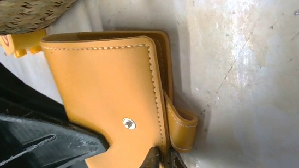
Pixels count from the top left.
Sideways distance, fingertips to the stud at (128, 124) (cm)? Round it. left by 2 cm
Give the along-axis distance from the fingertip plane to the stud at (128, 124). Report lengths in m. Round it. 0.01 m
